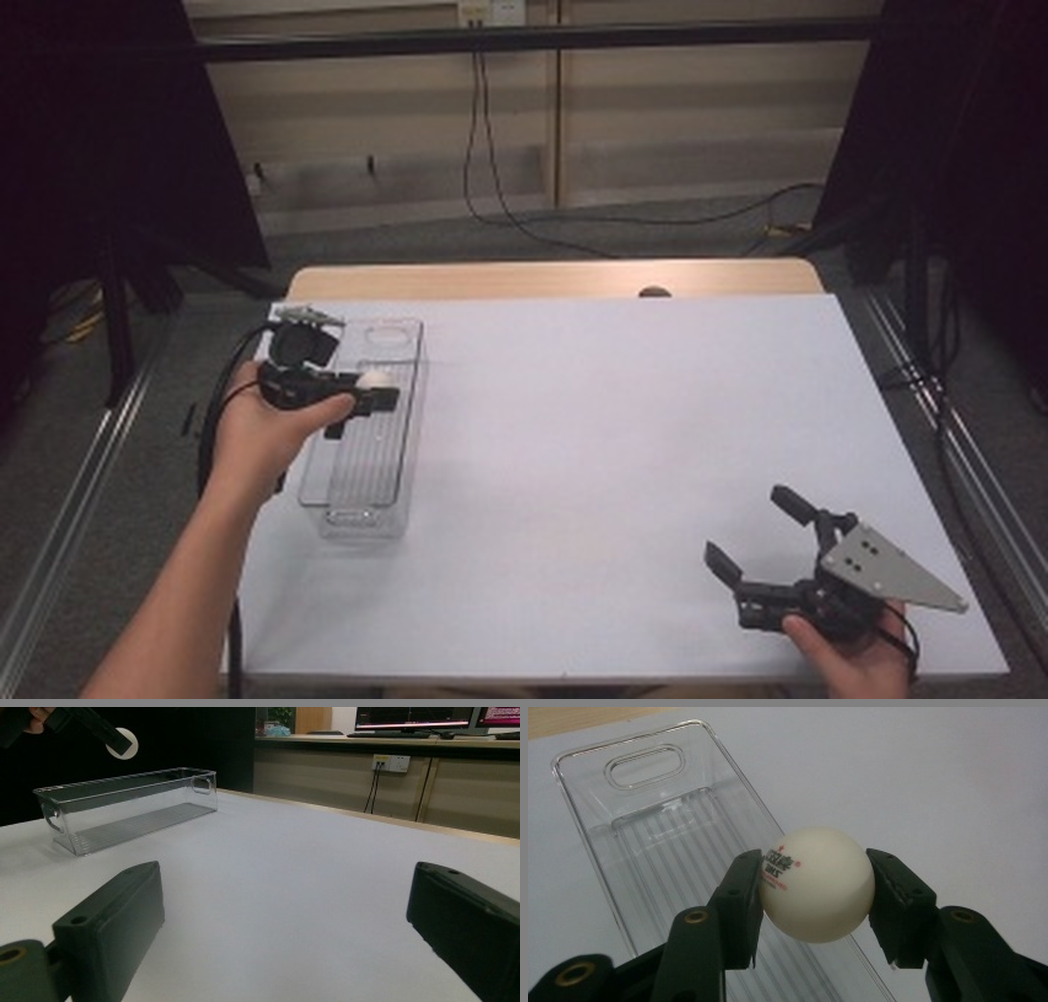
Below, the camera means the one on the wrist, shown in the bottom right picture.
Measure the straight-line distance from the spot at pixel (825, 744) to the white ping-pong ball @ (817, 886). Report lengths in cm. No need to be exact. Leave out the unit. 28
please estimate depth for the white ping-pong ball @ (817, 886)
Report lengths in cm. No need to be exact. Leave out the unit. 7
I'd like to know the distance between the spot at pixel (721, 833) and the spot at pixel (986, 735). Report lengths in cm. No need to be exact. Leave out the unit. 39
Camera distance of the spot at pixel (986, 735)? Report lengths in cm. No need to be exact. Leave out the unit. 37
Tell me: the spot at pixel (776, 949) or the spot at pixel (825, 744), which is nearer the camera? spot at pixel (776, 949)
